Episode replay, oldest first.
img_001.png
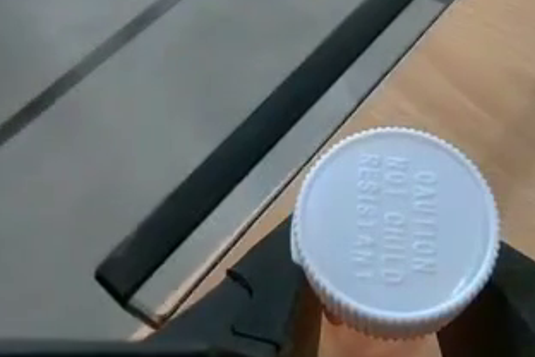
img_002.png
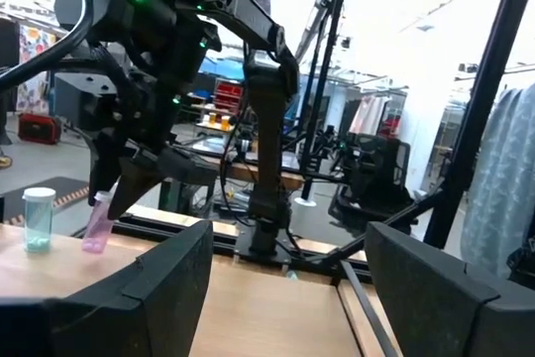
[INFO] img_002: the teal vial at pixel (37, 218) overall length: 7 centimeters.
